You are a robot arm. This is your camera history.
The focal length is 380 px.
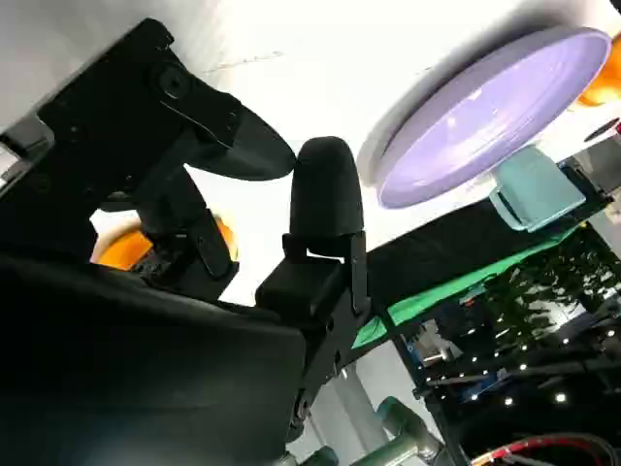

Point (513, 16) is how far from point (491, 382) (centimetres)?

Around 482.5 centimetres

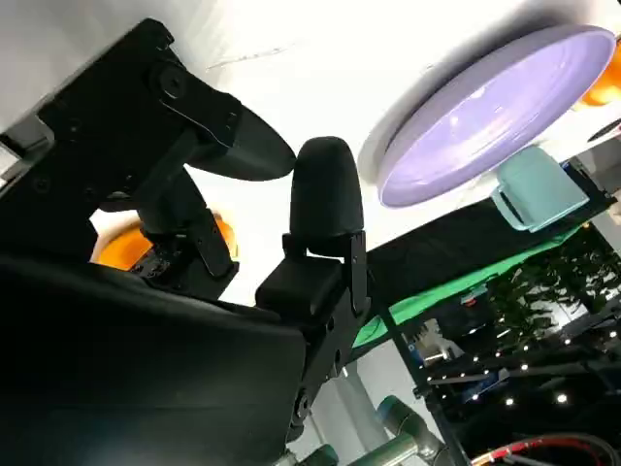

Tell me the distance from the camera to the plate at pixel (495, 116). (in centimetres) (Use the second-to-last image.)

Around 33.6 centimetres

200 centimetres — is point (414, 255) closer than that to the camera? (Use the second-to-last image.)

Yep

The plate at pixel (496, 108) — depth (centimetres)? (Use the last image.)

Around 32.0 centimetres

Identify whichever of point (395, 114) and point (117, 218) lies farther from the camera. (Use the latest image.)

Point (395, 114)

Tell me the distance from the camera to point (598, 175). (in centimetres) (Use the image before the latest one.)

Around 182.5 centimetres

